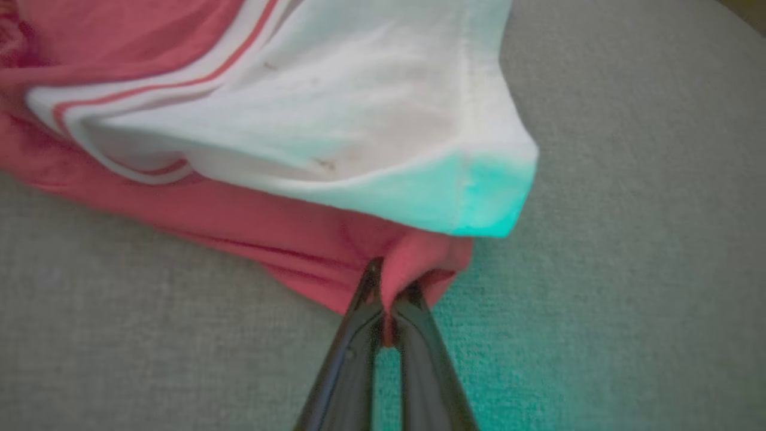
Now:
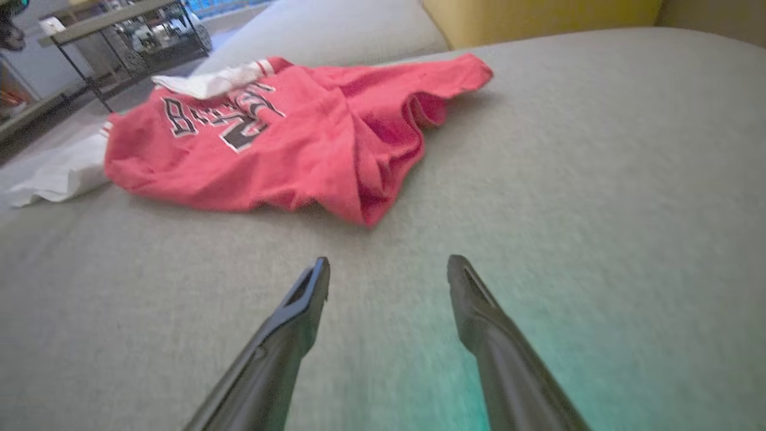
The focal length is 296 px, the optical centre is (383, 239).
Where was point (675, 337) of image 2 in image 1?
[618, 324]
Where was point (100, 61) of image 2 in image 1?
out of view
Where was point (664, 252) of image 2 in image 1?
[631, 231]
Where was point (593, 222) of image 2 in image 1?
[569, 184]
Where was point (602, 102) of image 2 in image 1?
[610, 38]
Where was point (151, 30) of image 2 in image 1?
out of view
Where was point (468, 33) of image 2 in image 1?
out of view
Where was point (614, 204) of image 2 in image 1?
[595, 166]
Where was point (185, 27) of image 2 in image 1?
out of view
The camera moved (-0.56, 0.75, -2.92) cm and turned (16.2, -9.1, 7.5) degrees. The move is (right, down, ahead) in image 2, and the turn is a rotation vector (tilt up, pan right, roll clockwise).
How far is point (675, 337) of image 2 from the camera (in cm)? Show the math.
Match in image 1: (618, 324)
Lens distortion: too large to triangulate
Estimated depth: about 11.2 cm
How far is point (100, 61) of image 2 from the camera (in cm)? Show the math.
Match in image 1: out of view, so can't triangulate
Estimated depth: about 220.9 cm
